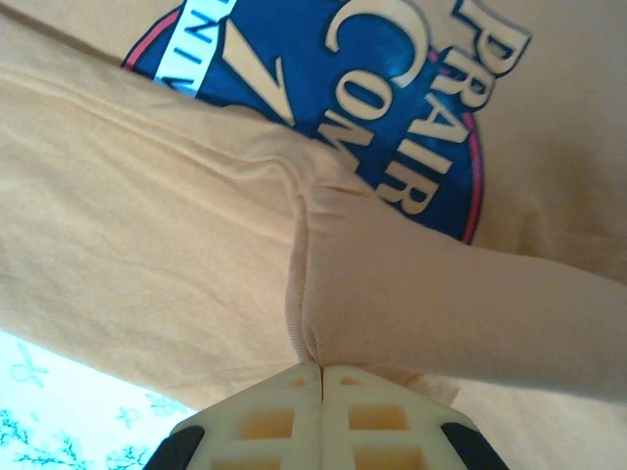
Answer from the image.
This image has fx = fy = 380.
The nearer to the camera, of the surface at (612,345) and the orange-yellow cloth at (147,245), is the surface at (612,345).
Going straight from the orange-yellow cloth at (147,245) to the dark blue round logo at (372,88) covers 11.4 cm.
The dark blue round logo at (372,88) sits 15.5 cm from the camera.
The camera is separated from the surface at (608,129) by 16.1 cm.
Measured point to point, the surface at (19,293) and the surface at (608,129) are 26.3 cm apart.
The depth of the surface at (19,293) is 16.4 cm.
